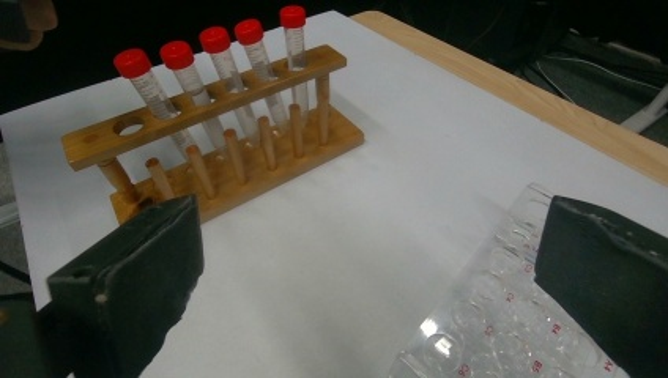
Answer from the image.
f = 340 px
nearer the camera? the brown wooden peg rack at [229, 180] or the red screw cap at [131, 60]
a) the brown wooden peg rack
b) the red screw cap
b
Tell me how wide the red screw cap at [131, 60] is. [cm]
2.2 cm
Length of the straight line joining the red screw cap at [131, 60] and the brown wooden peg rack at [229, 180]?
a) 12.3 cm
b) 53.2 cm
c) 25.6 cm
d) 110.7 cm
a
